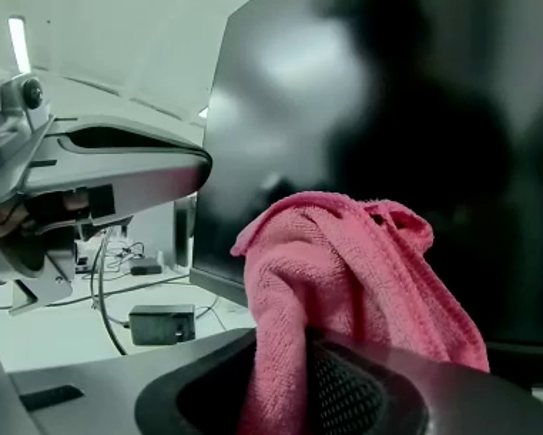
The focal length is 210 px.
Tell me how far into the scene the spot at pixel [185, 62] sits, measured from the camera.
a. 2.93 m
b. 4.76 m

a

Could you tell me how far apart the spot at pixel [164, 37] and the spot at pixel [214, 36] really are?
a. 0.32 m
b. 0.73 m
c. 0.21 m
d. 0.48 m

b

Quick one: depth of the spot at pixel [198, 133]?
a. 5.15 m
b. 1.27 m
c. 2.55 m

a

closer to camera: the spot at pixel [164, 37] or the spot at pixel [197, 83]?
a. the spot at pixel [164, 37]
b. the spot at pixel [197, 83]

a

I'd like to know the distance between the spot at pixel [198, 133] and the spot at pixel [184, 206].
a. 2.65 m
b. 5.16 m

b

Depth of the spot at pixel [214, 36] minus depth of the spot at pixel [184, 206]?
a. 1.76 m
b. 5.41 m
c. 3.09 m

a

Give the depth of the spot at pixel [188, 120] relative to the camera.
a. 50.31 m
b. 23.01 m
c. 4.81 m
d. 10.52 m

c

